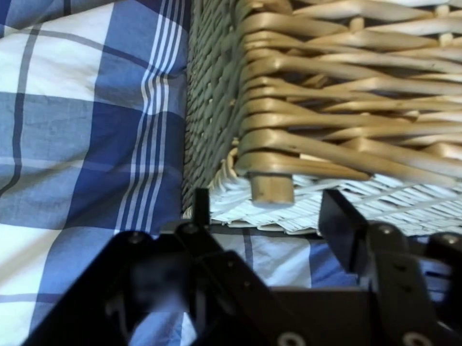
**What width must the gripper clear to close on the short wooden stub in inches? Just the number.**
0.7

**Can you measure the woven lid seen at (371, 92) to the short wooden stub seen at (272, 190) in inches? Just the number.**
2.5

